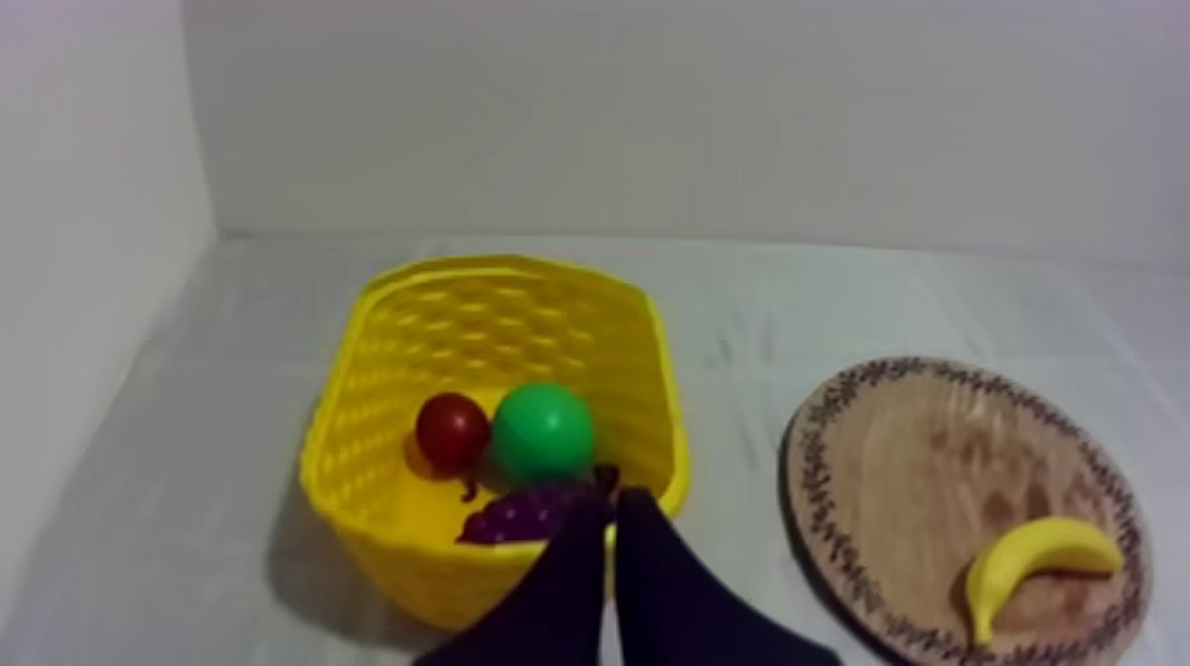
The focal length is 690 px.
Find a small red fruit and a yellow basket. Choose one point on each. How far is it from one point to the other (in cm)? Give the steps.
Small red fruit: at (452, 418), depth ~ 42.2 cm
Yellow basket: at (473, 325), depth ~ 47.4 cm
Offset across the image ~ 6.0 cm
Depth offset = 47.4 - 42.2 = 5.2 cm
Straight-line distance = sqrt(offset across the image**2 + depth offset**2) = sqrt(6.0**2 + 5.2**2) = 7.9 cm
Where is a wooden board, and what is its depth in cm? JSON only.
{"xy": [935, 456], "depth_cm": 48.0}
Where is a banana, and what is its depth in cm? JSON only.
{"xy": [1059, 544], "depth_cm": 37.1}
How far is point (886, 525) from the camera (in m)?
0.424
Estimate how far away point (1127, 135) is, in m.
0.655
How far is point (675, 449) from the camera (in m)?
0.329
